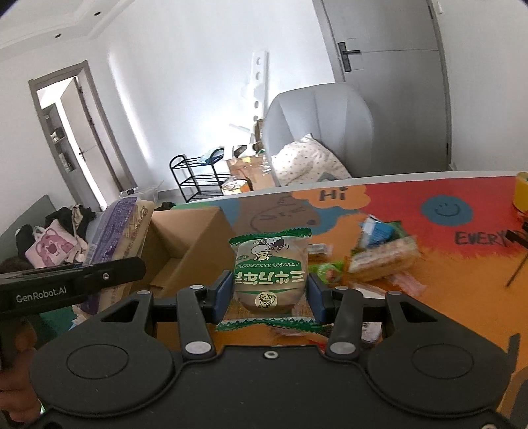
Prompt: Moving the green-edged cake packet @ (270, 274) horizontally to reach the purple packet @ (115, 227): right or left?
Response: left

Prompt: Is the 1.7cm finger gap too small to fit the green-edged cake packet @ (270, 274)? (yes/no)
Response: Yes

